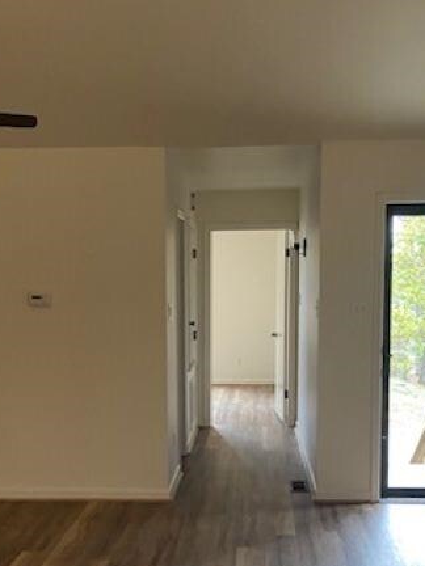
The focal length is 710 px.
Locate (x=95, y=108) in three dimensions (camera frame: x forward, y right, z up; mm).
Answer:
(4345, -689, 1012)

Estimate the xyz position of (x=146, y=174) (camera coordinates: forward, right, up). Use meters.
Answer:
(4.79, -0.43, 0.69)

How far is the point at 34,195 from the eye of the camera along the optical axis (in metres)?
4.81

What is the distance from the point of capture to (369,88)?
4136 mm

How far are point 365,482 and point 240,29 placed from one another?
2.88 meters

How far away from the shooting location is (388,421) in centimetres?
475

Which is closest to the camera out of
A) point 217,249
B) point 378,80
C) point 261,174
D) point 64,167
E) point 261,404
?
point 378,80

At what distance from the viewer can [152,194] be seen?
4.78 metres

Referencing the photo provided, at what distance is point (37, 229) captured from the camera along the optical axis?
480 cm

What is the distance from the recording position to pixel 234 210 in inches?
287

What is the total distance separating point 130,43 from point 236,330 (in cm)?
679

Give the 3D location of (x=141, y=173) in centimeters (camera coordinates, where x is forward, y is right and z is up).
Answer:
(479, -47, 70)

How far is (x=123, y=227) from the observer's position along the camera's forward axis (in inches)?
188

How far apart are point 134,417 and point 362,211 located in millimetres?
2021

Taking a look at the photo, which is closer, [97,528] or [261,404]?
[97,528]

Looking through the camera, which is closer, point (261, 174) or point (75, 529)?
point (75, 529)

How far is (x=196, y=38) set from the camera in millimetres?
3791

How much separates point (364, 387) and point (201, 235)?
10.1 ft

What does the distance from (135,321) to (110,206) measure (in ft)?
2.54

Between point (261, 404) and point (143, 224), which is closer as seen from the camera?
point (143, 224)

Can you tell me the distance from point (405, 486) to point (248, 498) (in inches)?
43.1

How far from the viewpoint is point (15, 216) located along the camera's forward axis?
4811 mm

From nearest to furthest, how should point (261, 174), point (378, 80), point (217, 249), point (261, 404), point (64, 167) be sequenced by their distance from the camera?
point (378, 80) → point (64, 167) → point (261, 174) → point (261, 404) → point (217, 249)
